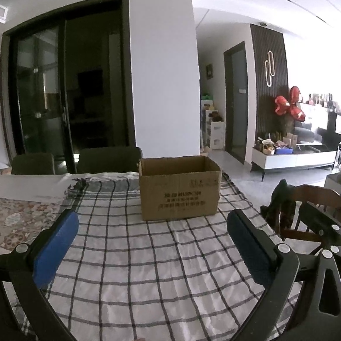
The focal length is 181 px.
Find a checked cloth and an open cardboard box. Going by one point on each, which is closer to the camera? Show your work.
Checked cloth: at (142, 262), depth ≈ 37.0 cm
Open cardboard box: at (180, 191), depth ≈ 48.8 cm
Comparison: 37.0 < 48.8
Answer: checked cloth
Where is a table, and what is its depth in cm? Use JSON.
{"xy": [23, 182], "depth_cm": 81.3}
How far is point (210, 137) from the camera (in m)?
3.67
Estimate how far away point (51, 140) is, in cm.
173.2
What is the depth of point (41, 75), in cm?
150.0
